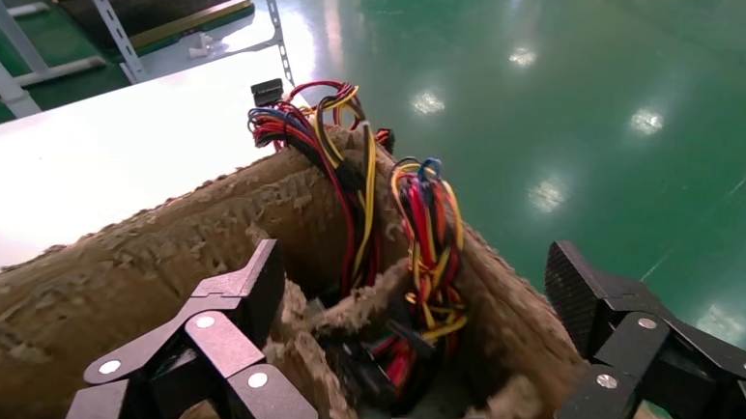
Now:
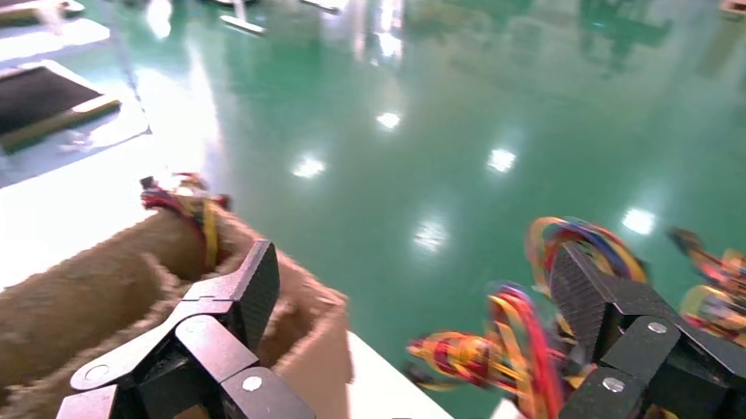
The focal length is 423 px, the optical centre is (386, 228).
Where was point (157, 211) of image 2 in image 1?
[278, 147]
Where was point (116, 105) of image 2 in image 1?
[250, 9]
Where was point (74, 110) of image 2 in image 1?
[209, 11]
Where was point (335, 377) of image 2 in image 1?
out of view
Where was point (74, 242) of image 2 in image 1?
[181, 165]
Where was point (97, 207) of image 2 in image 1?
[210, 122]
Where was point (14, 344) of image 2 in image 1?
[25, 363]
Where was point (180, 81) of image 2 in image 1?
out of view
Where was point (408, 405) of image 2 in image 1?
out of view
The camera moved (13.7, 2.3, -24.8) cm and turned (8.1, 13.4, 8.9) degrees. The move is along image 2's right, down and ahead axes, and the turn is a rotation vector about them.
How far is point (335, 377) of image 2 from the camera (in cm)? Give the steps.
In image 1: out of view, so can't triangulate
Depth by eye ≈ 42.3 cm
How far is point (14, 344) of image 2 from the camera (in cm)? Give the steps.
In image 1: (25, 363)
Lens distortion: small
Corrected for the turn = (25, 363) rotated by (-8.1, -13.4, -8.9) degrees = (-194, 573)
Parallax in y = 573 - 344 = 229 px
Pixels from centre = 573 - 228 = 345 px
Depth = (focal length * move down - pixels from centre * move ahead) / parallax = (423 * 2.3 - 345 * (-24.8)) / 229 = (972.9 - (-8556)) / 229 = 9528.9 / 229 = 41.6 cm
